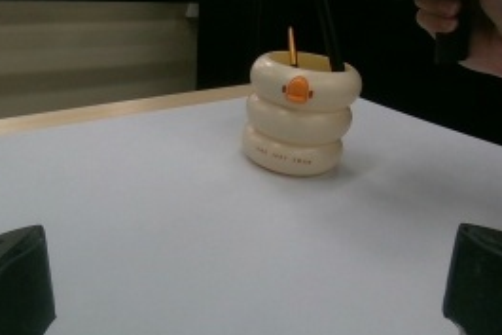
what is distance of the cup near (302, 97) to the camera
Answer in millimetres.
345

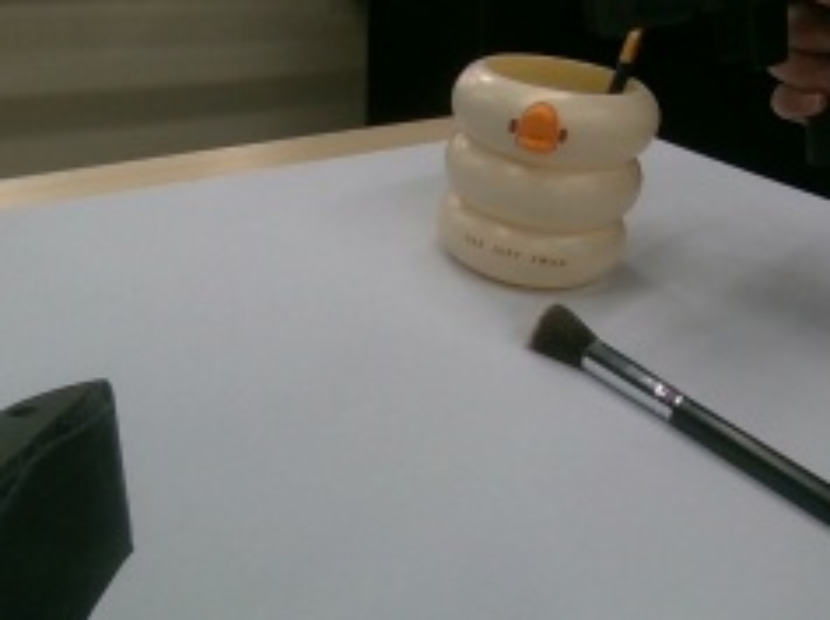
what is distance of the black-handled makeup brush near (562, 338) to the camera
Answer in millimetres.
331

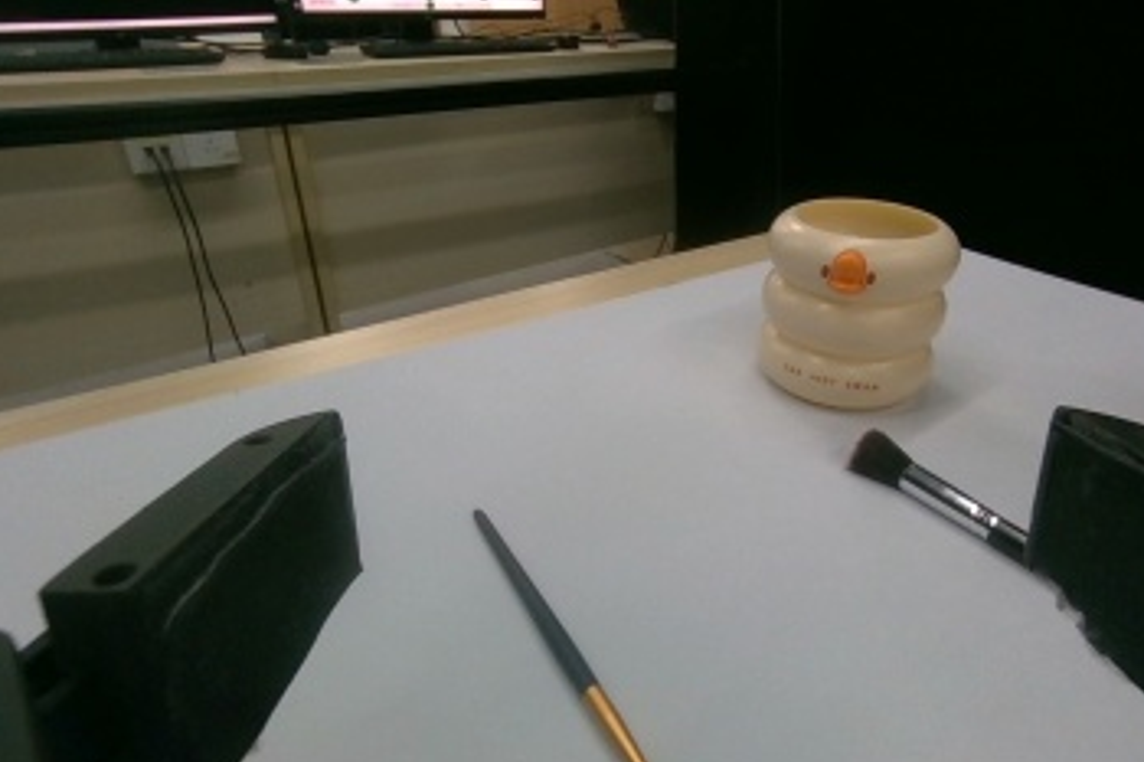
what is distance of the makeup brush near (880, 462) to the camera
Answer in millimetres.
340

